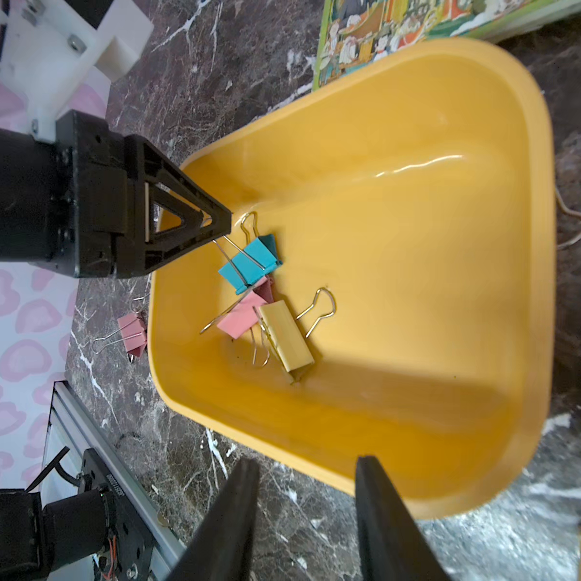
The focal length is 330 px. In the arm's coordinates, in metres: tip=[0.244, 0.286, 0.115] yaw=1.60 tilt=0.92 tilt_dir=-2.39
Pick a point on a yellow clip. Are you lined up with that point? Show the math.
Yellow clip: at (286, 337)
Spot straight below the gripper: (422, 428)
Offset right in the image ≈ -0.087 m
Offset up in the image ≈ 0.044 m
Image right, in the arm's axes = (cos(yaw), sin(yaw)) = (cos(1.60), sin(1.60)) = (-0.029, 1.000)
Image up, in the arm's axes = (-sin(yaw), cos(yaw)) = (-1.000, -0.029)
Move = offset right × image right + offset up × image up = -0.087 × (-0.029, 1.000) + 0.044 × (-1.000, -0.029) = (-0.041, -0.088) m
Goal = tip + move = (0.244, 0.286) + (-0.041, -0.088) = (0.203, 0.198) m
Length of the move = √((-0.041)² + (-0.088)²) = 0.097 m
Lined up (within 0.02 m)? 0.097 ≥ 0.02, so no
